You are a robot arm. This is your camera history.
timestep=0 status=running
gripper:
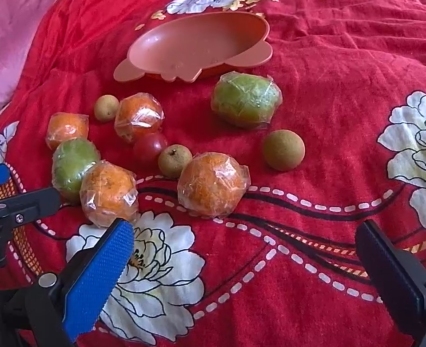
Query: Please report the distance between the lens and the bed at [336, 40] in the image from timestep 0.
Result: 0.24m
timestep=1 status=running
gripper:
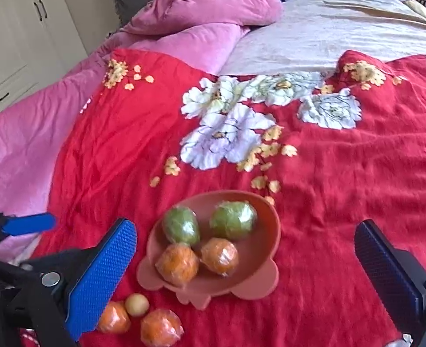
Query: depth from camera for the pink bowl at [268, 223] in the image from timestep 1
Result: 0.28m
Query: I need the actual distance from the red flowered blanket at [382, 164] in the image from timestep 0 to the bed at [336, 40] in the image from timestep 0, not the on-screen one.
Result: 0.16m
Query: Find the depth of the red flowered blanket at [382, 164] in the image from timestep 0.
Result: 0.15m
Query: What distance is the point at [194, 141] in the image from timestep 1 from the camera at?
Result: 0.45m
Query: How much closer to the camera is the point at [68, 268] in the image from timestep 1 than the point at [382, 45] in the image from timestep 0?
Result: 0.15m
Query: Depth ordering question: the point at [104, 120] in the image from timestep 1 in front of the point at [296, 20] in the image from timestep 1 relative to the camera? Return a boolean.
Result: True
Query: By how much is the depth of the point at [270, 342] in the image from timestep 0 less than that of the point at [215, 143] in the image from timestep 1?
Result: 0.30m
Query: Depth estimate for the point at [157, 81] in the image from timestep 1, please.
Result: 0.52m
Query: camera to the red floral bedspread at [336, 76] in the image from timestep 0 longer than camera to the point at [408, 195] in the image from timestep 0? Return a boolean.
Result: True
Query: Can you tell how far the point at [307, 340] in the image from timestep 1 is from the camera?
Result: 0.19m
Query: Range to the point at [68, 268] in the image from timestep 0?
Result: 0.08m
